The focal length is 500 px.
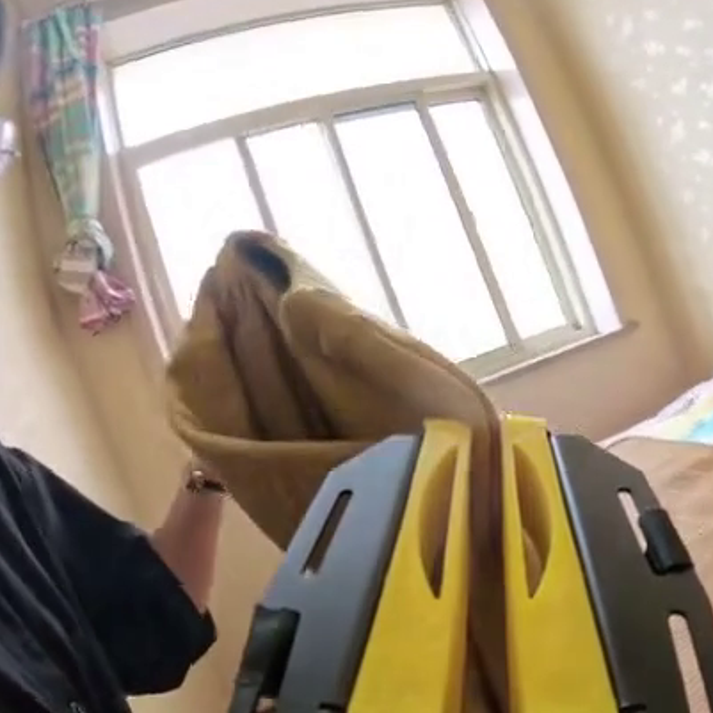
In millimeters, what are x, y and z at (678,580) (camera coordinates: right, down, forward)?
(51, 35, 63)

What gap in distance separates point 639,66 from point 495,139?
2.581 feet

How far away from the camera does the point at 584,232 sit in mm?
2019

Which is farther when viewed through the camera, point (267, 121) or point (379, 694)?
point (267, 121)

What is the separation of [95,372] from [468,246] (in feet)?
5.36

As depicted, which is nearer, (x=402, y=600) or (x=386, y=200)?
(x=402, y=600)

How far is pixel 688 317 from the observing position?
1858mm

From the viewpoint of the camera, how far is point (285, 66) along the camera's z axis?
90.10 inches

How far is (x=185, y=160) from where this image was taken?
2.19 metres

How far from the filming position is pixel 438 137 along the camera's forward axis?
227.9 centimetres

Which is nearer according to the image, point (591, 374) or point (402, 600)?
point (402, 600)

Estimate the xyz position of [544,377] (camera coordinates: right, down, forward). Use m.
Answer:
(0.748, 0.074, 1.899)

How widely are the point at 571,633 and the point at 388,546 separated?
0.111 ft

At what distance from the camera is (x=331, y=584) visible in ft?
0.25

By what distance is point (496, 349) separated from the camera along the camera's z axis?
2112 mm

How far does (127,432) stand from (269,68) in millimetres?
1762

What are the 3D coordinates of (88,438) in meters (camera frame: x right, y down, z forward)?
(-0.958, 0.250, 1.660)

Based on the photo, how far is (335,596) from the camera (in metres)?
0.07

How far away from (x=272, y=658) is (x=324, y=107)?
2509 millimetres

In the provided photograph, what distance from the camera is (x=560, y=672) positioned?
0.181ft

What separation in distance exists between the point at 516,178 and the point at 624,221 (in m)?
0.56
